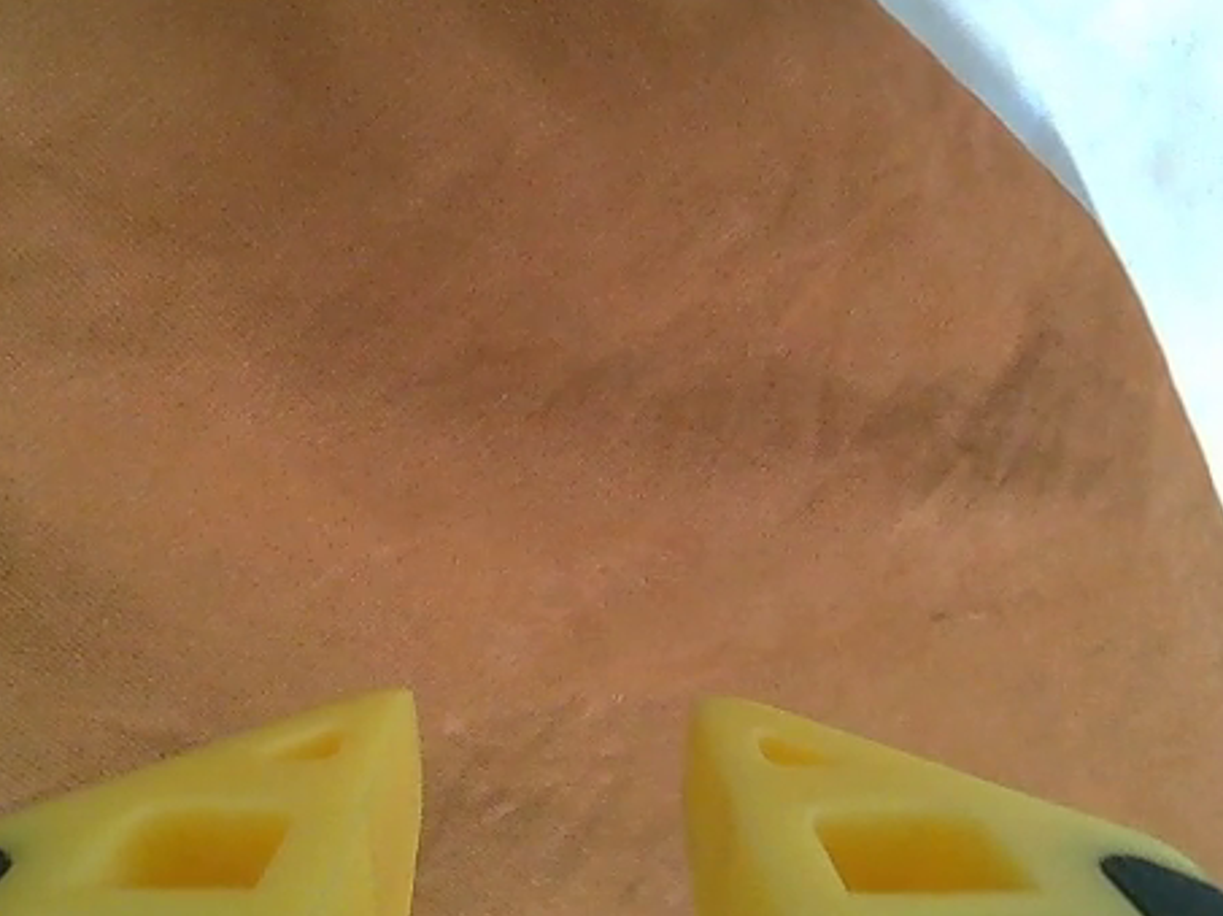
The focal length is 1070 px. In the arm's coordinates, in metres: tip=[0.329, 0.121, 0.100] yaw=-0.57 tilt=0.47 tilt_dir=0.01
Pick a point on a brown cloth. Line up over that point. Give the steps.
Brown cloth: pixel (338, 225)
Going straight down, the gripper lands at: (356, 487)
Gap right in the picture ≈ -0.002 m
Gap up in the picture ≈ 0.039 m
Picture right, in the arm's axes = (cos(yaw), sin(yaw)) = (cos(-0.57), sin(-0.57)) = (0.842, -0.540)
Picture up, in the arm's axes = (-sin(yaw), cos(yaw)) = (0.540, 0.842)
Move = gap right · picture right + gap up · picture up = -0.002 · (0.842, -0.540) + 0.039 · (0.540, 0.842) = (0.019, 0.034) m
Goal = tip + move = (0.329, 0.121) + (0.019, 0.034) = (0.348, 0.155) m
Distance to move = √(0.019² + 0.034²) = 0.039 m
Lined up before moving (within 0.02 m)? 0.039 ≥ 0.02, so no
